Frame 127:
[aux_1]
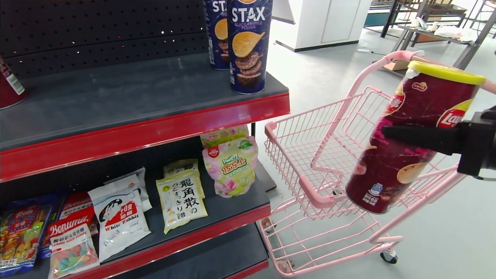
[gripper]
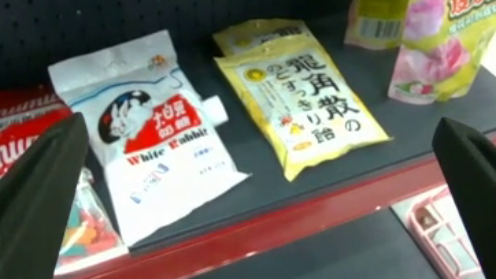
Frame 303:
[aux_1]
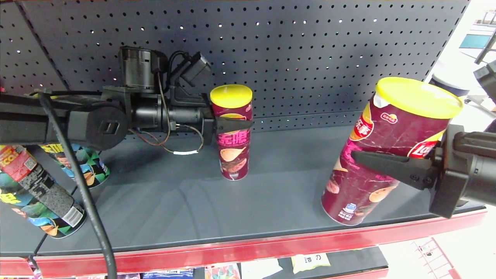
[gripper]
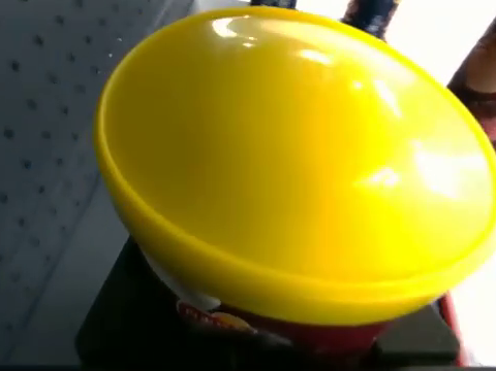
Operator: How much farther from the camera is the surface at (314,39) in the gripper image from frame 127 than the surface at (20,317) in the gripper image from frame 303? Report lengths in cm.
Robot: 40.1 cm.
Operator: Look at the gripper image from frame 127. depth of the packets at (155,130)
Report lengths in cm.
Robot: Approx. 45.1 cm.
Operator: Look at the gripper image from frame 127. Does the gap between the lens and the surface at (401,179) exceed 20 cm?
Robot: Yes.
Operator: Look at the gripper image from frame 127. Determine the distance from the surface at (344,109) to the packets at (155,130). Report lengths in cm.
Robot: Approx. 21.3 cm.
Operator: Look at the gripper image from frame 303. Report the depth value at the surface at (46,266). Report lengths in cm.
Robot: Approx. 21.3 cm.
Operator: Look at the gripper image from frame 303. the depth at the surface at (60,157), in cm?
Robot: Approx. 22.1 cm.
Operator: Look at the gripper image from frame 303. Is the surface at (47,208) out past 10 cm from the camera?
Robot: Yes.
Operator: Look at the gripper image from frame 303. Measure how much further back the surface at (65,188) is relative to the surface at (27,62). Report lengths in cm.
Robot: Approx. 5.4 cm.
